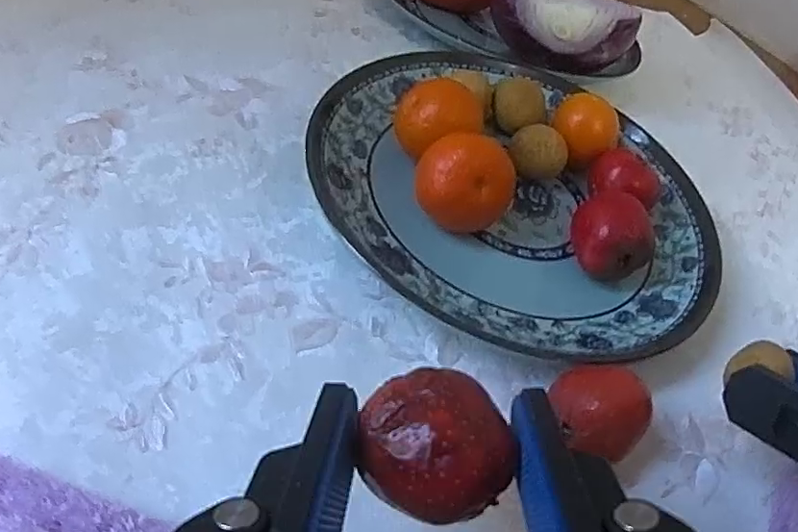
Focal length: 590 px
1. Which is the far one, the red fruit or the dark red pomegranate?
The red fruit.
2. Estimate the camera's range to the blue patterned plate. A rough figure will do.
207 mm.
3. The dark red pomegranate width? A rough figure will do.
29 mm.
